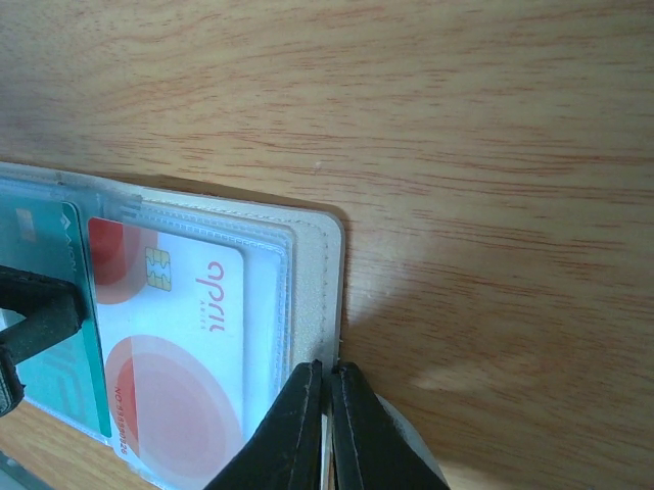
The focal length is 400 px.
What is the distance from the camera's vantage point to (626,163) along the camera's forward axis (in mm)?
61

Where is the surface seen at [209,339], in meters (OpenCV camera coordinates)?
(-0.030, 0.026, 0.106)

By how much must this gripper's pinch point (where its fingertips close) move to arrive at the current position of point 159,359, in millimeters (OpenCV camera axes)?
(-49, 1, 23)

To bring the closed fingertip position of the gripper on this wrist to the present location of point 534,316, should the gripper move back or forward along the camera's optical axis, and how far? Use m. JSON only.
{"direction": "back", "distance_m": 0.023}

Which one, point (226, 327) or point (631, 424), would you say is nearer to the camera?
point (631, 424)

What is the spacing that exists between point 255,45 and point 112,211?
64mm

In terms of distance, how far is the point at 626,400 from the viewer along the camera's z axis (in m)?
0.069

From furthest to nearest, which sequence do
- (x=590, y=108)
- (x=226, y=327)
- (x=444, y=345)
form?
(x=226, y=327) > (x=444, y=345) > (x=590, y=108)

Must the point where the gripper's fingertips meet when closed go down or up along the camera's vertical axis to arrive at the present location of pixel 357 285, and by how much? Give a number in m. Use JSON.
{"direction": "up", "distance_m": 0.024}

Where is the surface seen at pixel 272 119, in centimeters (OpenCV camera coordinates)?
(-1.1, -2.7, 8.8)

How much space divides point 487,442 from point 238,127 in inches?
3.45

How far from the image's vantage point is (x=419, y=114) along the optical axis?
0.073 m

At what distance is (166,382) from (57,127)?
87 millimetres

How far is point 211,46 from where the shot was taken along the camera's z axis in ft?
0.299

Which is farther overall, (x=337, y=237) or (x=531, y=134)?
(x=337, y=237)

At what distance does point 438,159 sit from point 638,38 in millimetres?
32

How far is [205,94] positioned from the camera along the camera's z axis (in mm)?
95

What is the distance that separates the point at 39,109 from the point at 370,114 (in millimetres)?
115

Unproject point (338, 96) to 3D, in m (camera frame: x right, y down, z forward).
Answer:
(0.003, -0.029, 0.080)

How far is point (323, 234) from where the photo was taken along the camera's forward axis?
0.088 meters

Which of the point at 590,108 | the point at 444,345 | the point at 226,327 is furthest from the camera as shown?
the point at 226,327

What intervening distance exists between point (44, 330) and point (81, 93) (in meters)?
0.071

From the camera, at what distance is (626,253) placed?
63 mm

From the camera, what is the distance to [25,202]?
0.439 feet

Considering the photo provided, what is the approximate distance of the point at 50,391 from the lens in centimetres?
15.4

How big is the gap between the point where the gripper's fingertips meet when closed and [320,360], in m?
0.007
